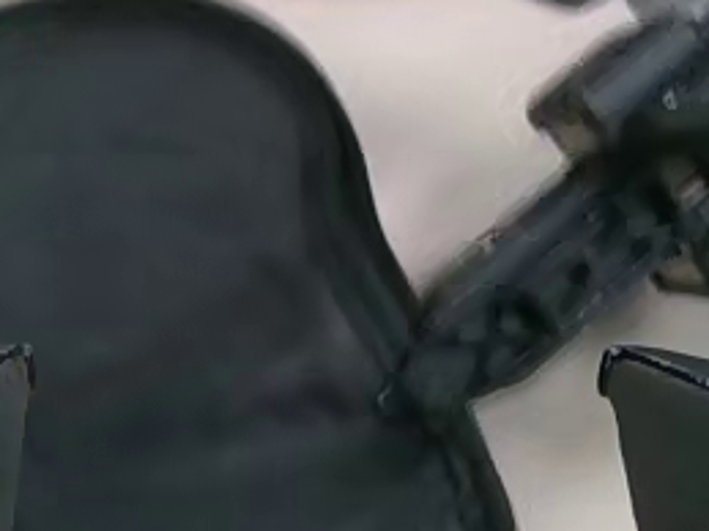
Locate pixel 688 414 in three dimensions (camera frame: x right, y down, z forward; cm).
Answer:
(2.7, 1.2, 9.2)

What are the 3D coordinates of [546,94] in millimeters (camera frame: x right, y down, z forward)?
(41, -38, 245)

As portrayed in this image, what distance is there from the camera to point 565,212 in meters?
0.242

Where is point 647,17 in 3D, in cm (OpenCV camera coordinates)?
(6.3, -5.4, 24.4)

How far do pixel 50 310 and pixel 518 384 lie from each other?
0.369ft

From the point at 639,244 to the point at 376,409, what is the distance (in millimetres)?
67

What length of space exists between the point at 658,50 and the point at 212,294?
11.5 centimetres

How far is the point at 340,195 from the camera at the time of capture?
290mm

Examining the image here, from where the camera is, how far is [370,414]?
0.807 ft

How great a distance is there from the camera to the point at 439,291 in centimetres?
25.2

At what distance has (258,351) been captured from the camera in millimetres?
256

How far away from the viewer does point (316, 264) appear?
10.83 inches

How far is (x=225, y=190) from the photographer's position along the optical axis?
0.941 feet

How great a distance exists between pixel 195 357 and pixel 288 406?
2.5 centimetres

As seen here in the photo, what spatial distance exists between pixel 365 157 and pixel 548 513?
0.115m

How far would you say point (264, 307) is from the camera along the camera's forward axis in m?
0.265

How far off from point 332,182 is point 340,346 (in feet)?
0.174

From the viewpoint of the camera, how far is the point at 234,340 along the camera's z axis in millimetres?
257
